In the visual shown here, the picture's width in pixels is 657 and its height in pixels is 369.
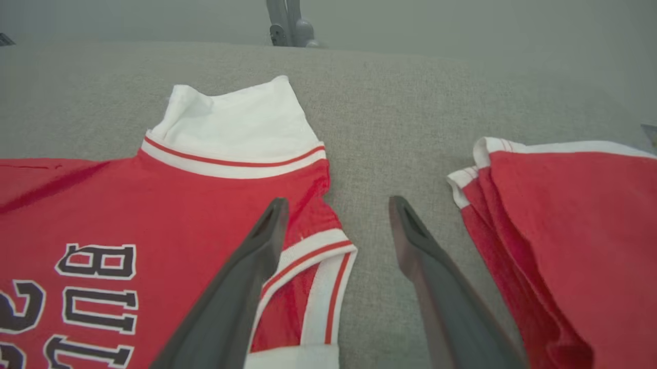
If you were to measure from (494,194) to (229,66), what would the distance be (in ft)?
0.958

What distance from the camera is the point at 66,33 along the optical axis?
0.682m

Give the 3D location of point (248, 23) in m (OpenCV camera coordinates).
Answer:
(-0.189, -0.377, 0.584)

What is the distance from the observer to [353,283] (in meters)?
0.166

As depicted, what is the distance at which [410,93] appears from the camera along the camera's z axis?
25.7cm

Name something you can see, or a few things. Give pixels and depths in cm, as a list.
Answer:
- garment (154, 205): 19.2 cm

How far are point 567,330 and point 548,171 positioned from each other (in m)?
0.095

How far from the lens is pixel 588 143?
17.0cm

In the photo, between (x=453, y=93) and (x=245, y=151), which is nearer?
(x=245, y=151)

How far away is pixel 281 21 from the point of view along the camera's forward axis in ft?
1.875

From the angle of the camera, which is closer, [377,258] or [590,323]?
[590,323]

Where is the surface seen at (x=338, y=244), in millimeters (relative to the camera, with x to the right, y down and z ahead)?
(6, 40, 166)

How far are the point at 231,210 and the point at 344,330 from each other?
4.45 inches

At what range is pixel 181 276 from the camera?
0.555 ft

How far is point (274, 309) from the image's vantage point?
0.510 feet

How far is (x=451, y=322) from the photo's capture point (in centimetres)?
6.0

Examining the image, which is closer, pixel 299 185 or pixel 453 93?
pixel 299 185

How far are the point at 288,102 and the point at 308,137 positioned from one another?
5.0cm
